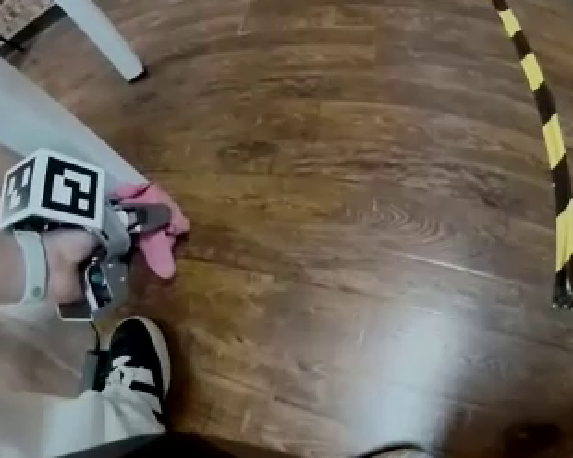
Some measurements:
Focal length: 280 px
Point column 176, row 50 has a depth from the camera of 67.0 centimetres.
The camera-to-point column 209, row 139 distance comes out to 53.3 centimetres.
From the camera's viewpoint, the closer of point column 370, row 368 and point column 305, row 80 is point column 370, row 368.
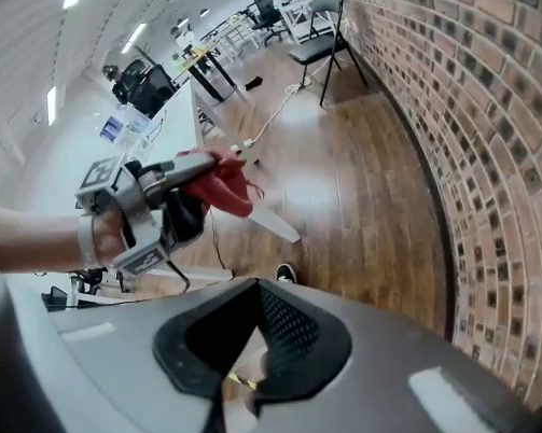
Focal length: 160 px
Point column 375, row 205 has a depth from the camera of 76.9 centimetres.
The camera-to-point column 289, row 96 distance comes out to 137.2 centimetres.
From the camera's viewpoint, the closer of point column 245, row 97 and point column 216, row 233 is point column 216, row 233.
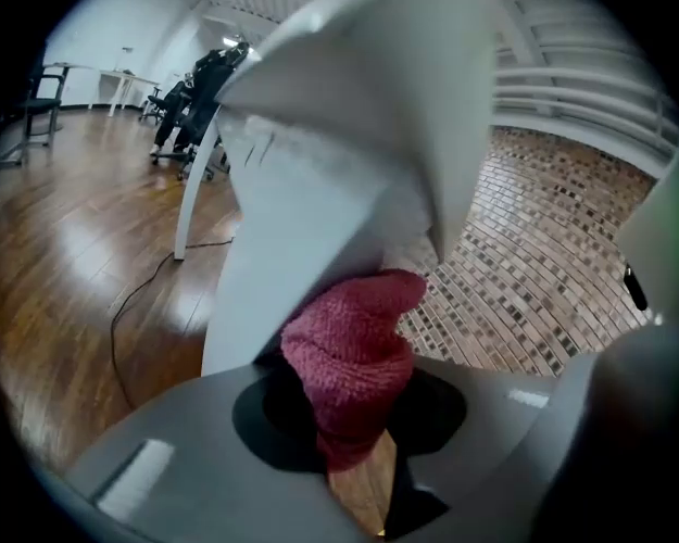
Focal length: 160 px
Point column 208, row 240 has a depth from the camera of 86.4 centimetres.
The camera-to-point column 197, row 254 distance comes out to 74.6 centimetres.
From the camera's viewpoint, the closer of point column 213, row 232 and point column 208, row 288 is point column 208, row 288.
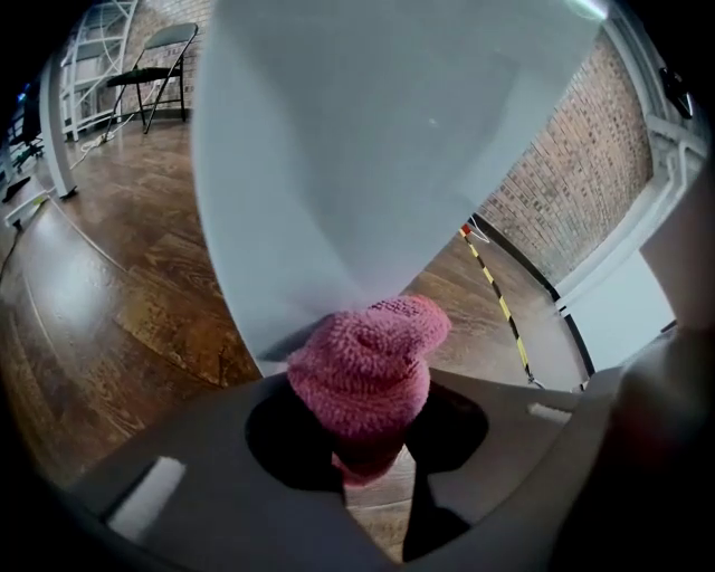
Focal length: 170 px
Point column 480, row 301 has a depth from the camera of 46.2 centimetres.
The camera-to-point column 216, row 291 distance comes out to 18.6 centimetres.
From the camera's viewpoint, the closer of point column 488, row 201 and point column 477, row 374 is point column 477, row 374.
